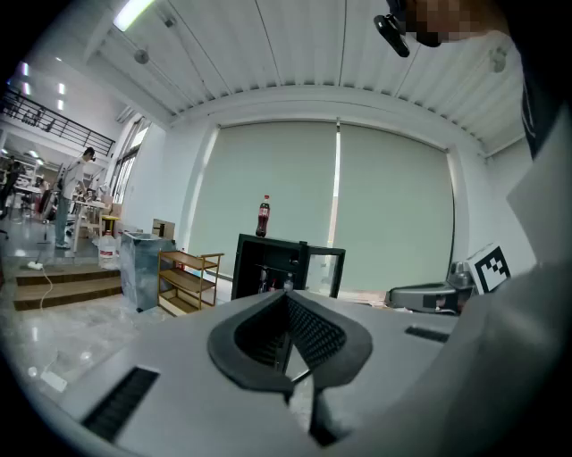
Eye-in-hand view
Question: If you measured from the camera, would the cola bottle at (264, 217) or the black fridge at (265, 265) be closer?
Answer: Looks like the cola bottle.

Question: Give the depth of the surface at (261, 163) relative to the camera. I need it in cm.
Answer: The depth is 160.1 centimetres.

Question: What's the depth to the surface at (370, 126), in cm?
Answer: Looks like 138.7 centimetres.

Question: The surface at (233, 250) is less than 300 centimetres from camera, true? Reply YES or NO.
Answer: YES

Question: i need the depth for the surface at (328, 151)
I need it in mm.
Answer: Depth: 1473 millimetres.

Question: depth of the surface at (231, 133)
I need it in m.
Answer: Roughly 1.747 metres from the viewpoint.

